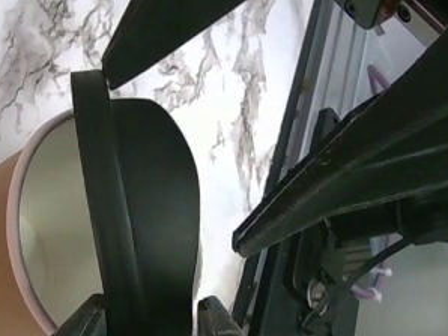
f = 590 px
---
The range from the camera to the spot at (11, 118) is 0.281 m.
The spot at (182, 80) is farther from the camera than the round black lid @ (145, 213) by 0.266 m.
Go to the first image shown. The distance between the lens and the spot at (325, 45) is 0.616 m.
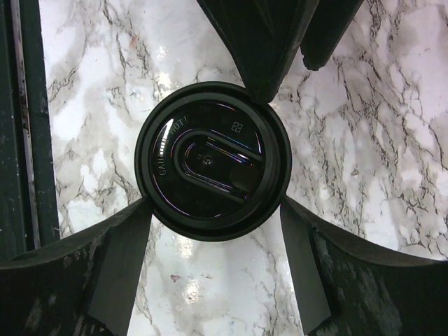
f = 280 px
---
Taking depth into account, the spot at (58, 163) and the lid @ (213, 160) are 0.195 m apart.
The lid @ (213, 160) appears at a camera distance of 0.143 m.
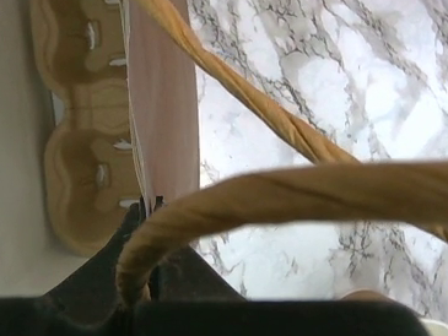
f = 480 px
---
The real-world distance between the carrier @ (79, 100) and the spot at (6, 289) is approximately 0.130 m.
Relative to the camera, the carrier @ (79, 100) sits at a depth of 0.317 m.
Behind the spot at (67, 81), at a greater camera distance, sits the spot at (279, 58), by 0.098 m.
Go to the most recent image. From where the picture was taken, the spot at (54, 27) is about 0.297 m away.
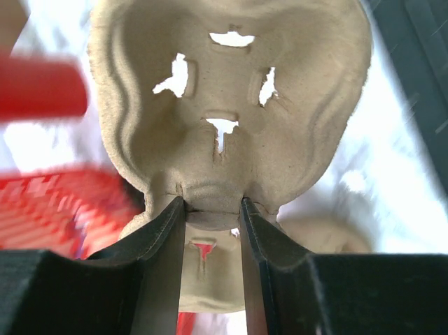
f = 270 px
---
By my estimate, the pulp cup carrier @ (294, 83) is 0.130 m from the camera.
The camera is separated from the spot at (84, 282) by 0.046 m.
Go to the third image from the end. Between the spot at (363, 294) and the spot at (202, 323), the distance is 0.223 m.
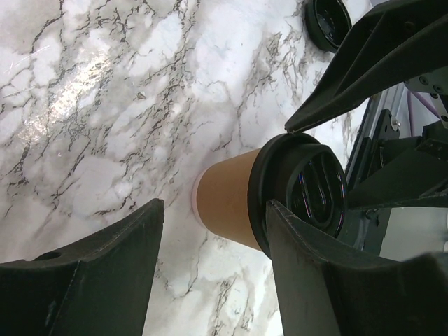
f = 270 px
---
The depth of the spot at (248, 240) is 0.170 m.
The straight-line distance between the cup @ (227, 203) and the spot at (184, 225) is 0.063 m.
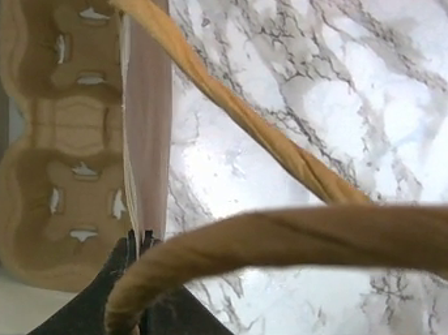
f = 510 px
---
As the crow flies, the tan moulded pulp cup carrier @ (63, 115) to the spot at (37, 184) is 0.048 m.
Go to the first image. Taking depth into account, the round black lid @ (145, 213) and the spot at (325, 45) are 0.510 m apart.
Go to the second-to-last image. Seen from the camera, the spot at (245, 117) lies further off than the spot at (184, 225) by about 0.054 m.
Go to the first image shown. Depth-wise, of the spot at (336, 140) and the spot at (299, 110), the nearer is the spot at (336, 140).
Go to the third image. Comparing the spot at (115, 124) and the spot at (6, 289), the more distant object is the spot at (115, 124).
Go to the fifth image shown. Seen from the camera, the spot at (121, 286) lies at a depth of 0.089 m.
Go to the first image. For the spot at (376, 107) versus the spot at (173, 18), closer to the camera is the spot at (376, 107).
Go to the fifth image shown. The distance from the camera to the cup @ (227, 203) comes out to 0.183 m.
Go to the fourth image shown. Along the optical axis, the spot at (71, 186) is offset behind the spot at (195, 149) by 0.227 m.
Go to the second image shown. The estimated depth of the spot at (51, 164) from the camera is 0.264 m.
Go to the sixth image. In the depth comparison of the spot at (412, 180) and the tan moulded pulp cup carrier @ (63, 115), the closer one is the tan moulded pulp cup carrier @ (63, 115).
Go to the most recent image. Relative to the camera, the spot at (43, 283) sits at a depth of 0.305 m.
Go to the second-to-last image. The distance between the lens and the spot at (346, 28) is 0.395 m.
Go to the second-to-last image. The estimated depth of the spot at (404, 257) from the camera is 0.523 m.
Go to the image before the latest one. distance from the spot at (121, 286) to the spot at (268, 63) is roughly 0.288 m
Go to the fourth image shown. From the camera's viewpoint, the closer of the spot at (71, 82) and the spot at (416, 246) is the spot at (416, 246).
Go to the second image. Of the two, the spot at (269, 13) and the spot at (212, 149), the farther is the spot at (212, 149).
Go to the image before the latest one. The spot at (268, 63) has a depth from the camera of 0.312 m.
